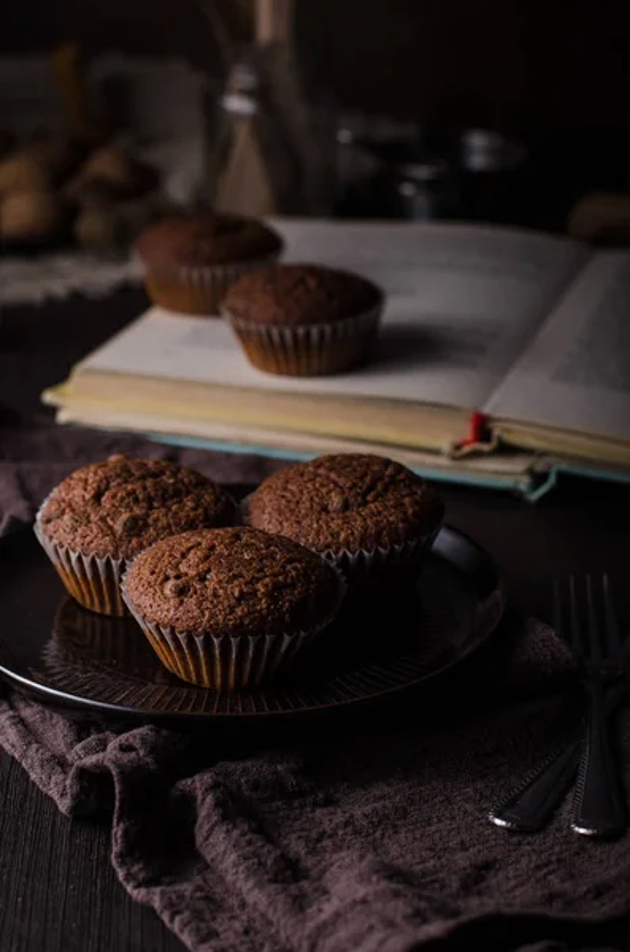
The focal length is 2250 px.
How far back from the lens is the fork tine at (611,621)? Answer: Looks like 78.1 centimeters.
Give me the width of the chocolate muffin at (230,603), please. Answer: Maybe 6.7 centimeters.
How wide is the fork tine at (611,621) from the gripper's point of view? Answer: Approximately 0.3 centimeters.
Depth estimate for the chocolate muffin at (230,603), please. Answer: I'd say 70.5 centimeters.
